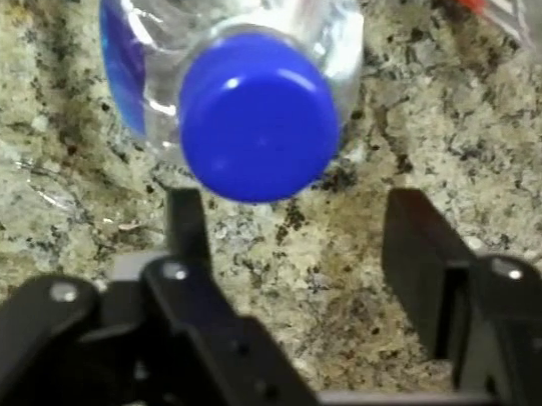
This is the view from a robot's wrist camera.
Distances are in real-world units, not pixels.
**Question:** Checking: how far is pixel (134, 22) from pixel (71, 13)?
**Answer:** Approximately 140 mm

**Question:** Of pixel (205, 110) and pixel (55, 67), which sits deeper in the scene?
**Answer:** Pixel (55, 67)

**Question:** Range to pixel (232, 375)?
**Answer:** Approximately 93 mm

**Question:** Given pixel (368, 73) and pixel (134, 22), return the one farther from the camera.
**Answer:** Pixel (368, 73)

